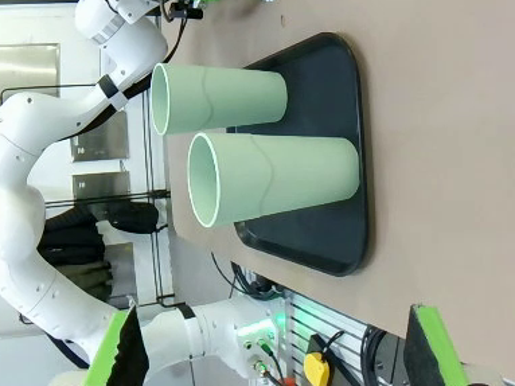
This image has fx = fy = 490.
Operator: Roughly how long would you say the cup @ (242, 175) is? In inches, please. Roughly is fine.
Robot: 7 inches
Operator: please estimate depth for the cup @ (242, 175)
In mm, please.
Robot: 416 millimeters
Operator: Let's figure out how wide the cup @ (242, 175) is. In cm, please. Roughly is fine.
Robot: 7 centimeters
